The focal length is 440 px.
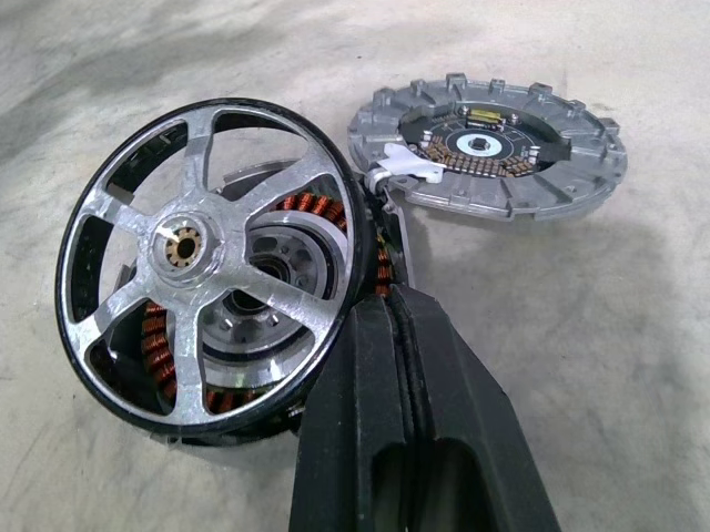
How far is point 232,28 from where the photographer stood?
27.7cm

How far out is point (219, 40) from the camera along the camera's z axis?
273 millimetres

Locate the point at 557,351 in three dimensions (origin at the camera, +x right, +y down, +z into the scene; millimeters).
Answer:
(57, 23, 119)

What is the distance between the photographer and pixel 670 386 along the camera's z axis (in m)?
0.108

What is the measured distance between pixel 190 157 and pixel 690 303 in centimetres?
13.7

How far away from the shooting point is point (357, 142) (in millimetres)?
157

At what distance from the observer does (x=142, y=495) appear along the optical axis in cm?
12.6

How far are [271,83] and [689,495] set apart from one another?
23.0 cm

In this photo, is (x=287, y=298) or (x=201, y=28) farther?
(x=201, y=28)

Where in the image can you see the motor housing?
[291, 323]

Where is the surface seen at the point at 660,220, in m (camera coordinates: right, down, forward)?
(0.096, -0.015, 0.133)

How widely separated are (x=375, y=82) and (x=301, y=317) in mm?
152

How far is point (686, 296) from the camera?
119 millimetres

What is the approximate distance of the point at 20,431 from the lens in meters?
0.149

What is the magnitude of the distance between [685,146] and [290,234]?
5.31 inches

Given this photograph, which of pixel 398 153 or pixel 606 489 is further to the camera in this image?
pixel 398 153

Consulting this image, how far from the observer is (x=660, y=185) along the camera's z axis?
0.460 feet
